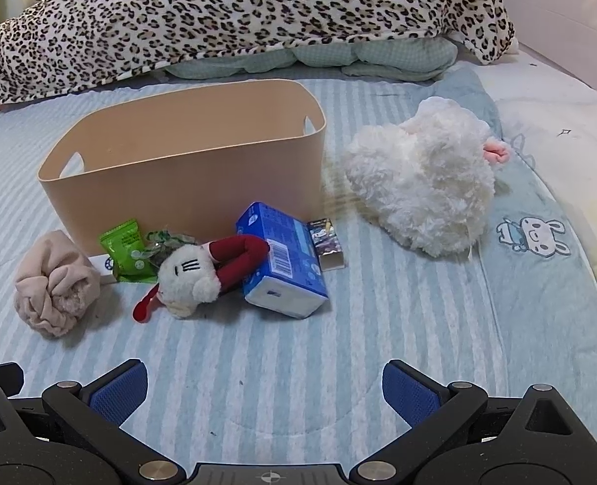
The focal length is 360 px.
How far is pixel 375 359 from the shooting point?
0.951 ft

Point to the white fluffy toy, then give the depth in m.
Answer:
[421,183], 0.342 m

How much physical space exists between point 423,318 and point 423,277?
50mm

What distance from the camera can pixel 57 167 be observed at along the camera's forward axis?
345 millimetres

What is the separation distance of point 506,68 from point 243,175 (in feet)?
2.48

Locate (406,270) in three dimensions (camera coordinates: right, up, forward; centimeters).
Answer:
(10.9, -2.7, 36.0)

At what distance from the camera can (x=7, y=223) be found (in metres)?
0.41

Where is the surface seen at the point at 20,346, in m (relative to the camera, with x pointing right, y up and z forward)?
(-0.271, -0.096, 0.276)

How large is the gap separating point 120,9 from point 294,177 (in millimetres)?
696

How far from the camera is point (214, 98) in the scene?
0.46 meters

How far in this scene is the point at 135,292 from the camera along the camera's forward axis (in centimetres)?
33.3

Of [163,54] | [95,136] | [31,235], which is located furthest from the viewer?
[163,54]

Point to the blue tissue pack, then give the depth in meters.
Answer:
(285, 262), 0.297 meters

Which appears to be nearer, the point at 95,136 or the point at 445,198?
the point at 445,198

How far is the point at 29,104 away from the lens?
0.78 meters

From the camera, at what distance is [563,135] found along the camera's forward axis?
47.0 centimetres

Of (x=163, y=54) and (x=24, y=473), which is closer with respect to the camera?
(x=24, y=473)

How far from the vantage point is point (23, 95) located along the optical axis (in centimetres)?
75.2

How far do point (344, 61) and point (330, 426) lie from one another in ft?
2.62
